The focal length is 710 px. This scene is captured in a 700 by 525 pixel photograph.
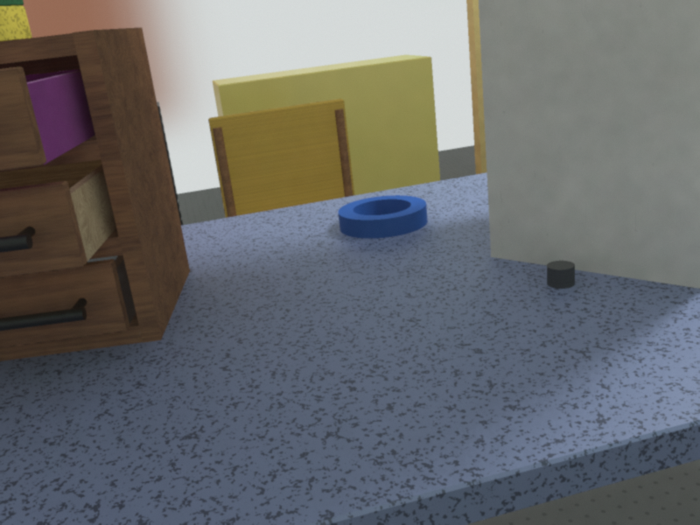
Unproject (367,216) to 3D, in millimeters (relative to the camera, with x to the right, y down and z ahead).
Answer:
(21, -57, 892)

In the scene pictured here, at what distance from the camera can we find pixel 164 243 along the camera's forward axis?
0.726 m

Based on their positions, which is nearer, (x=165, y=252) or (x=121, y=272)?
(x=121, y=272)

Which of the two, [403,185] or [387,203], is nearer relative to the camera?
[387,203]

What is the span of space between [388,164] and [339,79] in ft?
1.299

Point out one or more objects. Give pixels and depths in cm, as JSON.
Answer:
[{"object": "cap", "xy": [561, 274], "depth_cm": 66.6}]

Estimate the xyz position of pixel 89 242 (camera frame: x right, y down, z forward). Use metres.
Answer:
(-0.211, -0.016, 0.580)

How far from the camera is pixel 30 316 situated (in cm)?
59.9

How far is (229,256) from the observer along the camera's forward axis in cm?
87.9

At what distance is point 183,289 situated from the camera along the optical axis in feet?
2.582

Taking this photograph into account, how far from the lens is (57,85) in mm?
552

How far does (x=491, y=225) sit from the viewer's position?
761 millimetres

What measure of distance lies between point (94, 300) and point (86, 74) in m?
0.194

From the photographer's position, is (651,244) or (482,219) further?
(482,219)

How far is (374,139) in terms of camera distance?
9.417 feet

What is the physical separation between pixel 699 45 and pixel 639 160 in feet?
0.350

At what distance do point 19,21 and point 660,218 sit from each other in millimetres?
618

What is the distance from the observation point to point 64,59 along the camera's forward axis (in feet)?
2.487
